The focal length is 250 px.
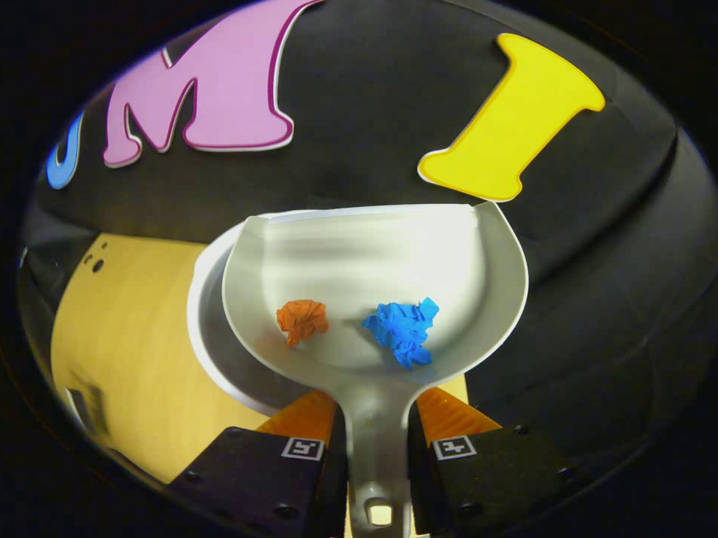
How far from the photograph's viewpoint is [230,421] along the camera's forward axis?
255 mm

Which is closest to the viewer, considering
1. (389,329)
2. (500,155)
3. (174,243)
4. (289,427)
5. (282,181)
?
(289,427)

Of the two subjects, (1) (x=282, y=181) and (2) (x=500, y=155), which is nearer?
(2) (x=500, y=155)

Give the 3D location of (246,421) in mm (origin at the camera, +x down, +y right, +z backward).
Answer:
(259, -177, -261)

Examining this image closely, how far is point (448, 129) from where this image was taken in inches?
7.74

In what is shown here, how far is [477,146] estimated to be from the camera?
0.202m

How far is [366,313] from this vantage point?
0.162 metres

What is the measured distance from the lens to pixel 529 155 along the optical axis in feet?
0.623

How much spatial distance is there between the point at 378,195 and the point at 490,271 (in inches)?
7.50

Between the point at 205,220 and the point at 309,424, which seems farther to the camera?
the point at 205,220

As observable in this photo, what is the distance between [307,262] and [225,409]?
0.316 metres

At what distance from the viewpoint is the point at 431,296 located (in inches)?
6.27

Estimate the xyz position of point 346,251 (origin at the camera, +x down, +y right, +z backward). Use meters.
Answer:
(-0.015, -0.010, -0.183)

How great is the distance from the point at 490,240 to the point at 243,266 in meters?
0.190

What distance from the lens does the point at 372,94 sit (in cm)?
17.2

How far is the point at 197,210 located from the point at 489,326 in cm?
43.3

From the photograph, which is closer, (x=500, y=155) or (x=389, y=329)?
(x=389, y=329)

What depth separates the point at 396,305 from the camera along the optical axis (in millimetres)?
156

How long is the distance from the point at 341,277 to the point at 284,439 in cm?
13.0

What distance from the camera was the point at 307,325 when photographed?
0.162 meters

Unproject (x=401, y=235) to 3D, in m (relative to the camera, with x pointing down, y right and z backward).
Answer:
(-0.029, 0.032, -0.181)

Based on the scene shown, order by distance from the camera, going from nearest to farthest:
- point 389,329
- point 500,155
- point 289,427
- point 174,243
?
point 289,427
point 389,329
point 500,155
point 174,243

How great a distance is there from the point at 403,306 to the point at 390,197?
19.3cm
